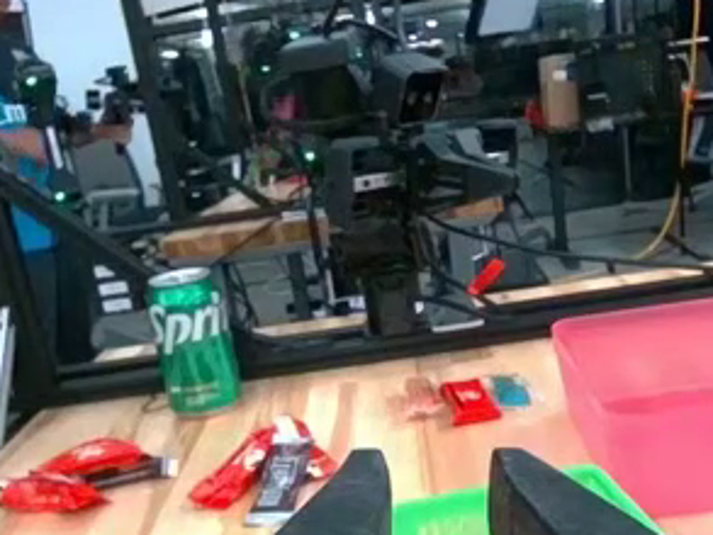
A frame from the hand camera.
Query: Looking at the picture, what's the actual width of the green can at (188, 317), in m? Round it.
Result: Looks like 0.06 m.
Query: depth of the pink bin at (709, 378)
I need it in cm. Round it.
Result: It's about 60 cm away.
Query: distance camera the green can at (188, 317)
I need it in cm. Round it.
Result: About 66 cm.
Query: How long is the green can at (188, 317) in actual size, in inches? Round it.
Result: 5 in, roughly.
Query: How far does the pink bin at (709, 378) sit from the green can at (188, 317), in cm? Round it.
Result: Just about 42 cm.
